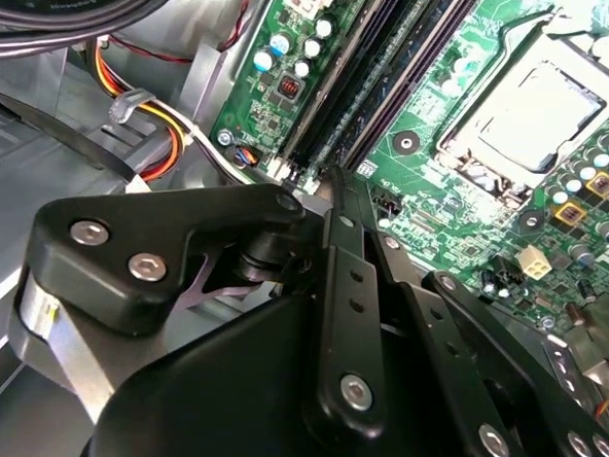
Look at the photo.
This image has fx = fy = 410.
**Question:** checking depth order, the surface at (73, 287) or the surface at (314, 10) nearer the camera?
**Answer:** The surface at (73, 287).

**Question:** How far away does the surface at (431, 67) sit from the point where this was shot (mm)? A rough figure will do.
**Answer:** 166 mm.

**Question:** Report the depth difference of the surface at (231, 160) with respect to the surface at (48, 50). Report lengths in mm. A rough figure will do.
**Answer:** 73 mm.

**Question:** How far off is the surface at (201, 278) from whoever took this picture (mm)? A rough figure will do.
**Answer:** 109 mm.

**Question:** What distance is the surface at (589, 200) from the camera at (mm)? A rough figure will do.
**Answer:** 187 mm.

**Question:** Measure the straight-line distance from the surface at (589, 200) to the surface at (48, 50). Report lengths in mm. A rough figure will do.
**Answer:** 227 mm.

